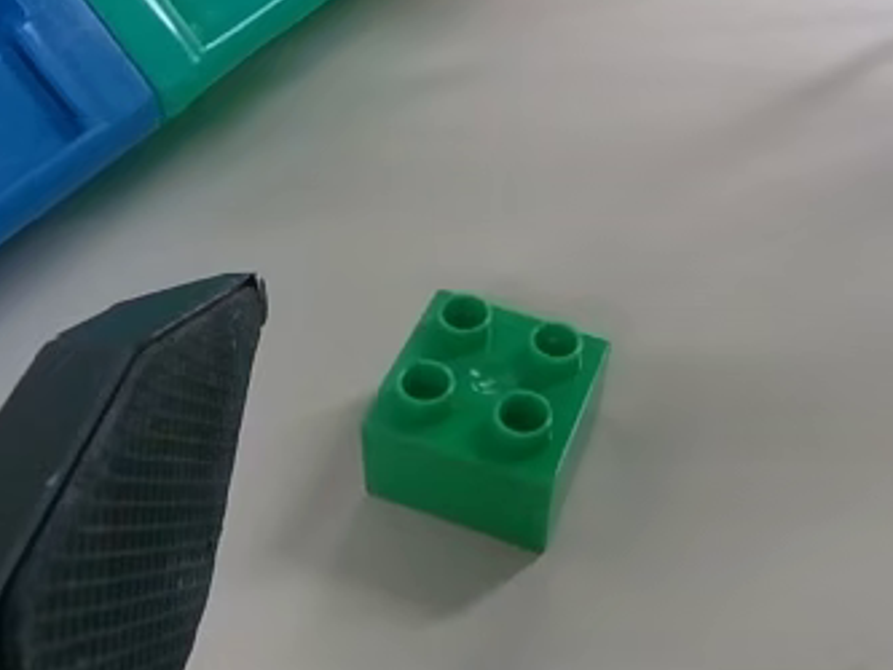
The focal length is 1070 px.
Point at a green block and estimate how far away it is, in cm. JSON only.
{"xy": [481, 414], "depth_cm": 16.5}
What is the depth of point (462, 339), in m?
0.172
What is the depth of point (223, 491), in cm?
9.2
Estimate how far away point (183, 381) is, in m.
0.082
